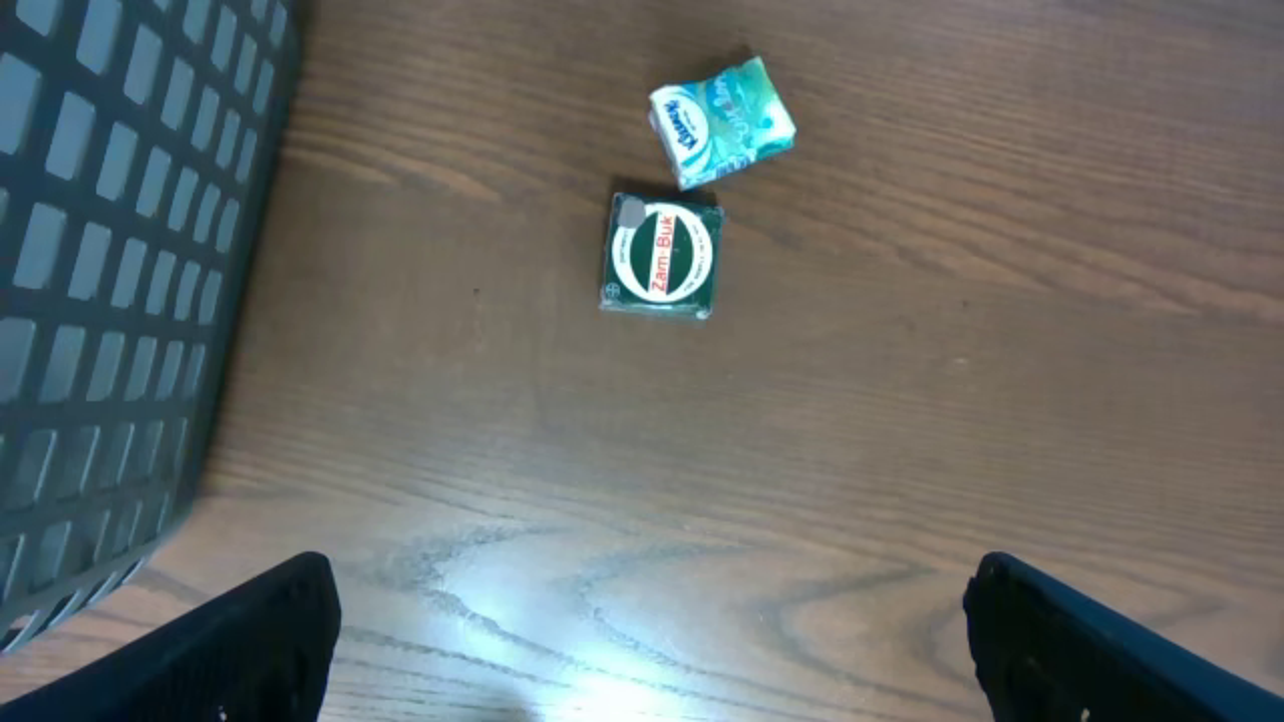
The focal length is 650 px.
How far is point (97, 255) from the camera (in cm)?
22.6
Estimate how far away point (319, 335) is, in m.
0.365
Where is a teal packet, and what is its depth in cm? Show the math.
Position in the image: (719, 119)
Endpoints: (662, 145), (779, 96)
Apparent size = √((779 - 662)² + (145 - 96)²) = 127 px
True size ≈ 7.1 cm
Depth = focal length · true size / apparent size = 650 · 7.1 / 127 = 36.3 cm
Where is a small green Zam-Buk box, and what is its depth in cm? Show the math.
Position in the image: (667, 231)
Endpoints: (654, 313), (669, 200)
Apparent size = √((669 - 654)² + (313 - 200)²) = 114 px
True size ≈ 6.4 cm
Depth = focal length · true size / apparent size = 650 · 6.4 / 114 = 36.5 cm
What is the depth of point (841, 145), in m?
0.402
